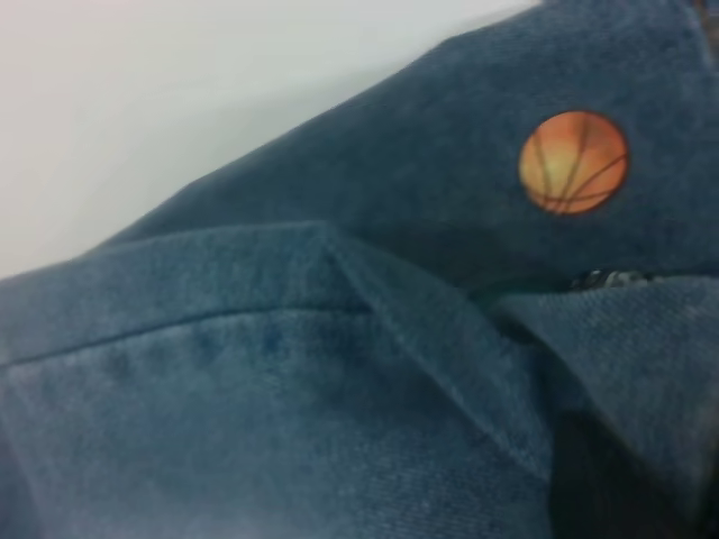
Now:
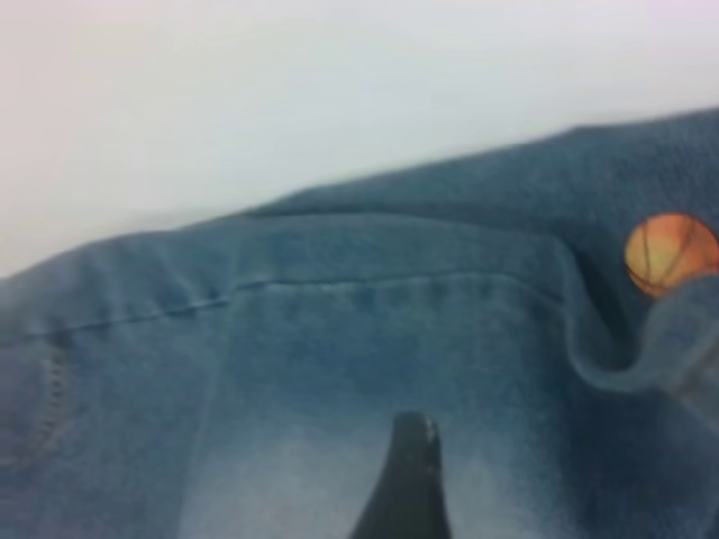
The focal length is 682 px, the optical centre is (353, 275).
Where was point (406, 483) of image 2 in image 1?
on the gripper
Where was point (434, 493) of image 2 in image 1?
on the gripper
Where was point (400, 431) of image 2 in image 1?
on the gripper
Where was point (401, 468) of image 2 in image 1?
on the gripper
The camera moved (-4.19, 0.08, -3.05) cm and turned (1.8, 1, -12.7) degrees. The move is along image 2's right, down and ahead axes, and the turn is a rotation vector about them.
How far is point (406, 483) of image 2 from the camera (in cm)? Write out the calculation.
Same point in image 1: it moves with the camera, so can't triangulate
Depth by eye ≈ 9.8 cm
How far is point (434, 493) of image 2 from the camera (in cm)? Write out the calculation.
Same point in image 1: it moves with the camera, so can't triangulate
Depth by eye ≈ 9.5 cm
